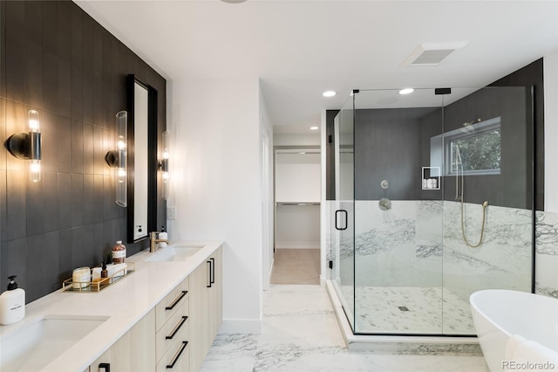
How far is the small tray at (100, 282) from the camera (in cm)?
142.5
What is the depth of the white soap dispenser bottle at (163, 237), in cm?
237.6
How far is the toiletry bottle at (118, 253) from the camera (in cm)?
174.7
